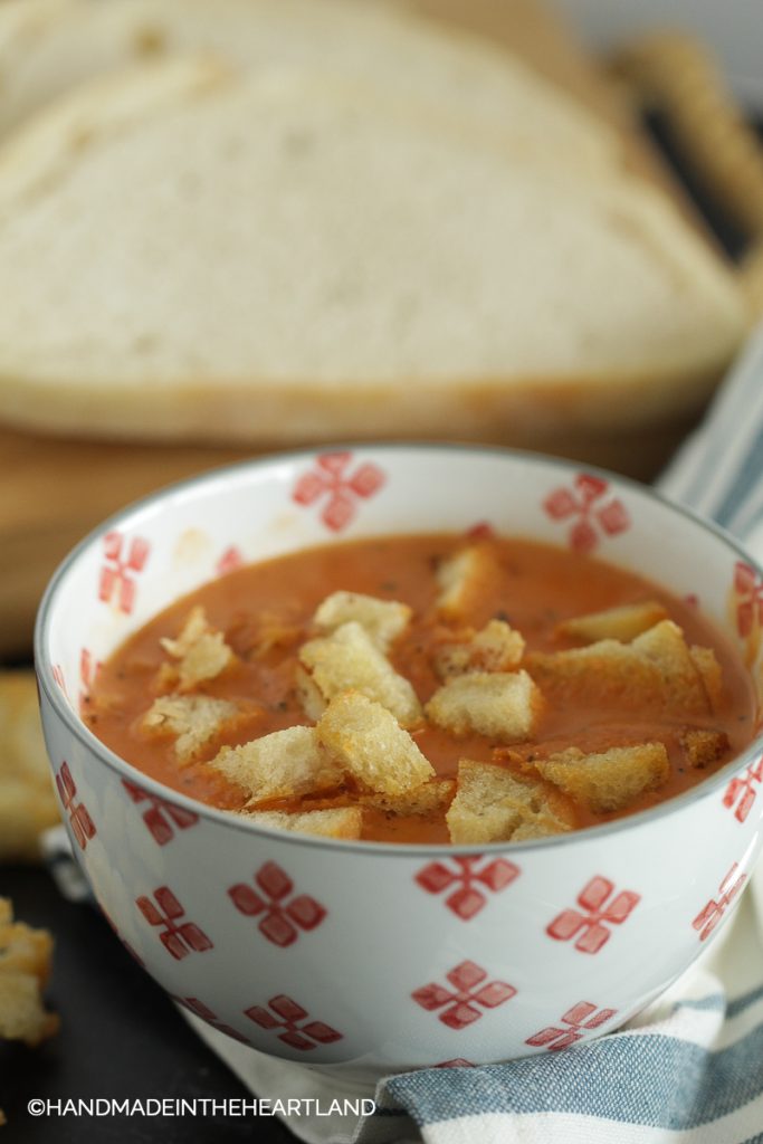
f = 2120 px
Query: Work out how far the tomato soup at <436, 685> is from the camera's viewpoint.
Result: 37.4cm
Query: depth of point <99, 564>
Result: 38.7cm
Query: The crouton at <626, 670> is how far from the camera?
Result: 36.5cm
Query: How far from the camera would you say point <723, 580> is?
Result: 39.0cm
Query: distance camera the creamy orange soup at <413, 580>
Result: 41.1cm
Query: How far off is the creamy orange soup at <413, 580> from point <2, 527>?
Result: 11.3cm
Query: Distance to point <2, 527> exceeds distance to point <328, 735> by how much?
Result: 13.6cm
